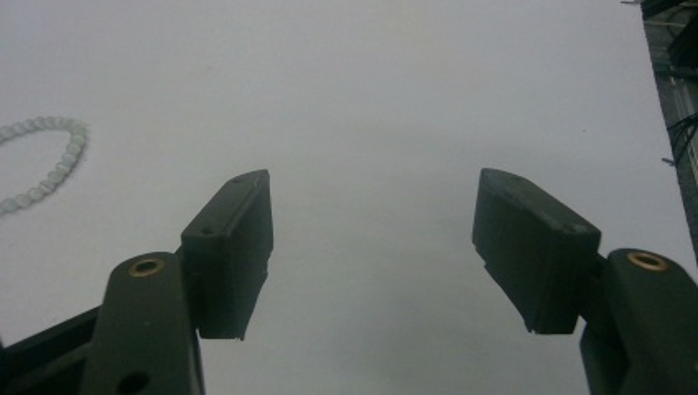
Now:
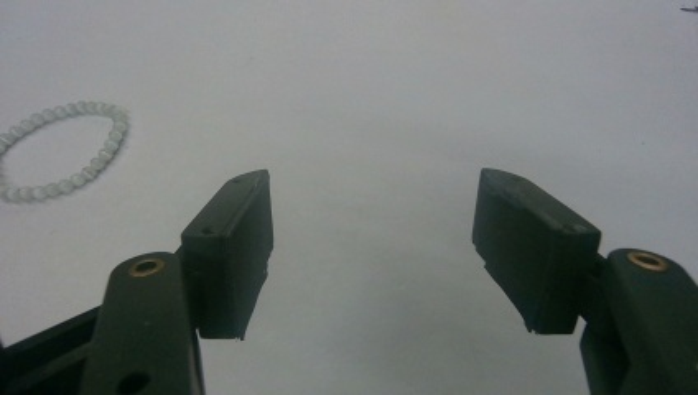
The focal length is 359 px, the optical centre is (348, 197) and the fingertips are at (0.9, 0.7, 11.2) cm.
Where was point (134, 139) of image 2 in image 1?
[93, 152]
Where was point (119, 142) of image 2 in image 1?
[77, 155]
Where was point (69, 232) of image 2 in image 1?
[27, 246]
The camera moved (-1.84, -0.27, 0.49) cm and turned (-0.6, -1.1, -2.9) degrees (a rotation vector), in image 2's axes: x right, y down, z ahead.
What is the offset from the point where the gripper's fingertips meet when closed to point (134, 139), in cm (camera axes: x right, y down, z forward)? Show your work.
Match in image 1: (93, 152)
Lens distortion: small
Without the rotation = (93, 152) rotated by (0.6, 1.1, 2.9) degrees = (105, 136)
Shift in x = 105 - 134 = -29 px
Pixels from centre = 105 - 348 = -243 px
Depth = (focal length * move right - pixels from centre * move ahead) / shift = (359 * (-1.84) - (-243) * 0.49) / (-29) = (-660.56 - (-119.07)) / (-29) = -541.49 / (-29) = 18.7 cm
Right of the camera = (x - centre x) * depth / focal length = (134 - 348) * 18.7 / 359 = -11.1 cm
Down from the camera = (y - centre y) * depth / focal length = (139 - 197) * 18.7 / 359 = -3.0 cm
From the fingertips = (right, down, depth) - fingertips = (-11.1, -3.0, 18.7) - (0.9, 0.7, 11.2) = (-12.0, -3.7, 7.5) cm
Between the fingers? no
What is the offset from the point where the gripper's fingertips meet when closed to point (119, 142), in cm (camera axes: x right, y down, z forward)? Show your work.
Match in image 1: (77, 155)
Lens distortion: small
Without the rotation = (77, 155) rotated by (0.6, 1.1, 2.9) degrees = (90, 138)
Shift in x = 90 - 119 = -29 px
Pixels from centre = 90 - 348 = -258 px
Depth = (focal length * move right - pixels from centre * move ahead) / shift = (359 * (-1.84) - (-258) * 0.49) / (-29) = (-660.56 - (-126.42)) / (-29) = -534.14 / (-29) = 18.4 cm
Right of the camera ≈ -11.9 cm
Down from the camera ≈ -2.8 cm
From the fingertips = (right, down, depth) - fingertips = (-11.9, -2.8, 18.4) - (0.9, 0.7, 11.2) = (-12.8, -3.5, 7.2) cm
Between the fingers? no
